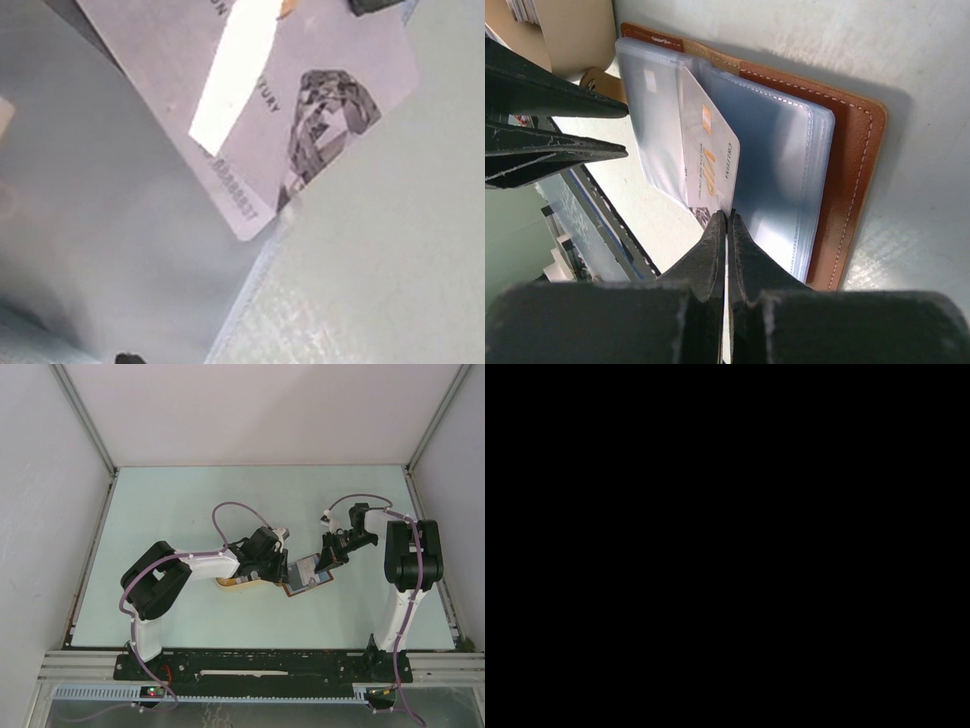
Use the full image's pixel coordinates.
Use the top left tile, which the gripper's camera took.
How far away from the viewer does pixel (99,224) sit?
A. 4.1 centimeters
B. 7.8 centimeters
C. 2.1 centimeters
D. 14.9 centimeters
D. 14.9 centimeters

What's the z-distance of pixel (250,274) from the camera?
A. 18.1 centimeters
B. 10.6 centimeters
A. 18.1 centimeters

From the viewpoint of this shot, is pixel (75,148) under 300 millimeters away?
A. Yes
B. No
A. Yes

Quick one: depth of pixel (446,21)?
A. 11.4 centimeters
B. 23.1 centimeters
B. 23.1 centimeters

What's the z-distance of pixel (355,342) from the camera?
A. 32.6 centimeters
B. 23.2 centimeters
B. 23.2 centimeters

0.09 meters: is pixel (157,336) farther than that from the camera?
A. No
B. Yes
B. Yes

